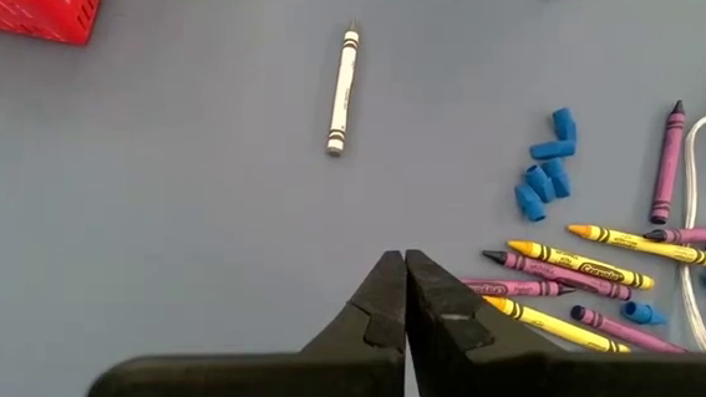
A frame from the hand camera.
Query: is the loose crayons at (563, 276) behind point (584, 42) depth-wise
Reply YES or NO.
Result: NO
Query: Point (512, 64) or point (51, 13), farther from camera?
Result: Point (512, 64)
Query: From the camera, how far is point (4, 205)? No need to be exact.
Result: 8 inches
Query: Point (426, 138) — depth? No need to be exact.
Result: 10 inches
